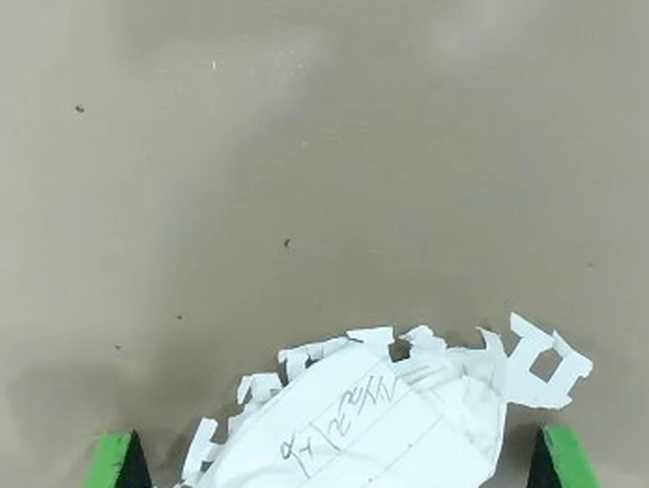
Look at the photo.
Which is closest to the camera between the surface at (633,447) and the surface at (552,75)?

surface at (552,75)

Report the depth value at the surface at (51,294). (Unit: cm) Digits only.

13.2

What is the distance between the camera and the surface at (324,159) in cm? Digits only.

11.8

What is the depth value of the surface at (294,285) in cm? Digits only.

12.8

